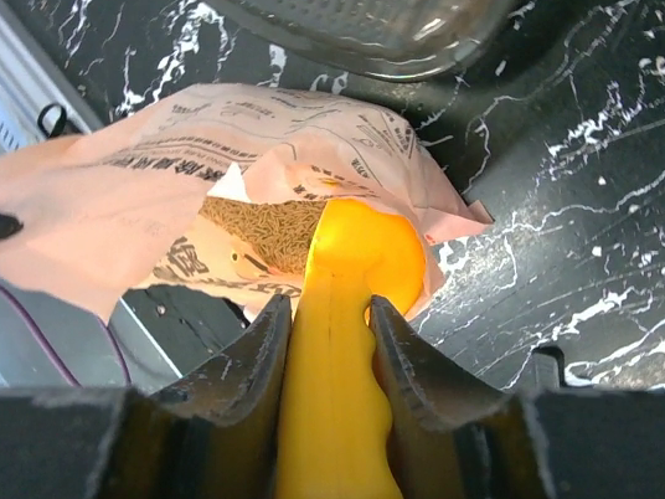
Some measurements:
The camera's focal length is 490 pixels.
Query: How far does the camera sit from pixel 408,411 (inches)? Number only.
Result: 2.7
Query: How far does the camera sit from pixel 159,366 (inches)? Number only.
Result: 22.6
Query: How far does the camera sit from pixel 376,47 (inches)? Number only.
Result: 11.1
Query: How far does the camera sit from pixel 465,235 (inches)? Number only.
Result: 14.2
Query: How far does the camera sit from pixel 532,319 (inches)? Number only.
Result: 14.4
